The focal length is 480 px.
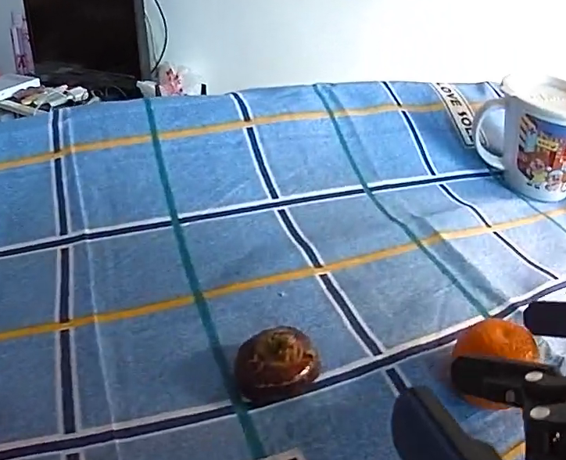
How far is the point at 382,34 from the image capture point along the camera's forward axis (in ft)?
3.85

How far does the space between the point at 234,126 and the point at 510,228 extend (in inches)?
9.40

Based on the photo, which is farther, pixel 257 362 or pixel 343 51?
pixel 343 51

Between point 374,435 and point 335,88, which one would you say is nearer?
point 374,435

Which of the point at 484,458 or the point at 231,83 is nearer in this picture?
the point at 484,458

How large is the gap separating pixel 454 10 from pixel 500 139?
30.53 inches

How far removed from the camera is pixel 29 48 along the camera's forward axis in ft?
6.30

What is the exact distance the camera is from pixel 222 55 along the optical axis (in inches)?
58.78

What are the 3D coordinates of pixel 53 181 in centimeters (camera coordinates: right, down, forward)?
(-16.7, -3.7, 32.1)

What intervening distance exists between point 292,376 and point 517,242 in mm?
227

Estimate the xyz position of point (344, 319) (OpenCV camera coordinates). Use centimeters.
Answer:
(3.5, 4.9, 26.1)

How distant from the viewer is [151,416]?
0.647ft

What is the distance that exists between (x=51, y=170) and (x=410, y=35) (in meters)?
1.06

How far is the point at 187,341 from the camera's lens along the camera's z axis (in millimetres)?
240

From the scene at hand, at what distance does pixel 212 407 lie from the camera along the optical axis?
206mm

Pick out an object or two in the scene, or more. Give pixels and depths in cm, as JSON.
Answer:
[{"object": "dark brown round fruit", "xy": [278, 365], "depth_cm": 20.7}, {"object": "printed white mug", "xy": [540, 146], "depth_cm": 37.4}, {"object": "orange", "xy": [501, 338], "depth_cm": 20.6}]

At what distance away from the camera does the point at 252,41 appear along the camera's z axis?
1.41m

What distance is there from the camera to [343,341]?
9.74 inches
